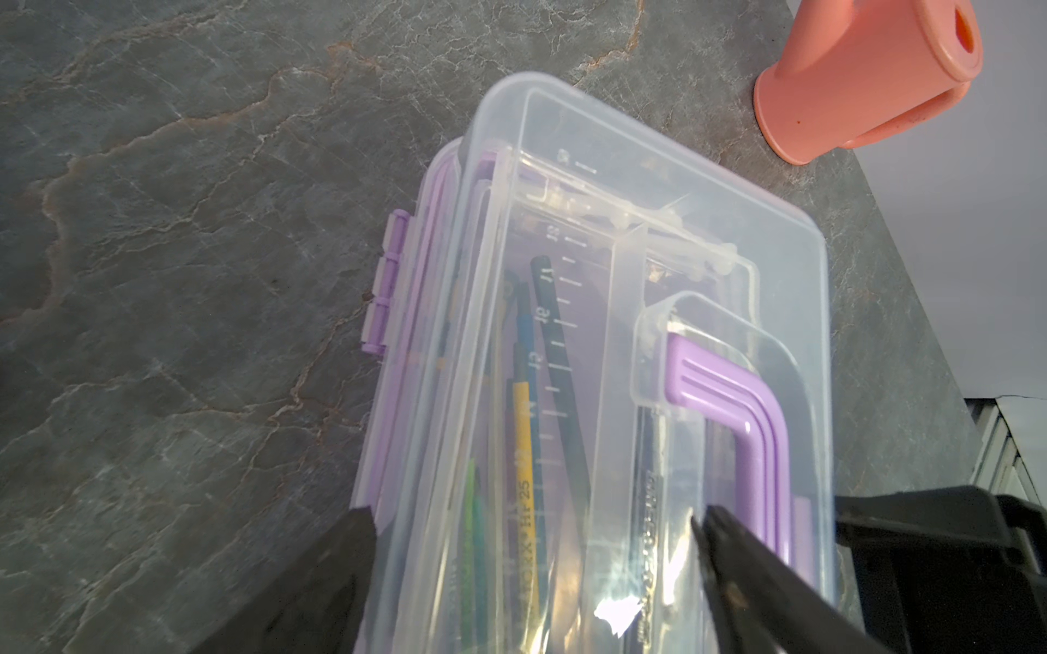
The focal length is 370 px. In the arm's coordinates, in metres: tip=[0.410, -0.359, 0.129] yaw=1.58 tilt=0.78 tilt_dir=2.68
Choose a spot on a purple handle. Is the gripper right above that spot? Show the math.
Purple handle: pixel (710, 387)
Going straight down, the gripper lands at: (441, 465)
Error right in the image ≈ 0.046 m
Error up in the image ≈ 0.034 m
Image right, in the arm's axes = (cos(yaw), sin(yaw)) = (cos(1.58), sin(1.58)) = (-0.009, 1.000)
Image up, in the arm's axes = (-sin(yaw), cos(yaw)) = (-1.000, -0.009)
Move = error right · image right + error up · image up = 0.046 · (-0.009, 1.000) + 0.034 · (-1.000, -0.009) = (-0.034, 0.046) m
Target = tip + move = (0.410, -0.359) + (-0.034, 0.046) = (0.376, -0.313) m
Length of the move = √((-0.034)² + 0.046²) = 0.057 m
Lined up (within 0.02 m)? 0.057 ≥ 0.02, so no
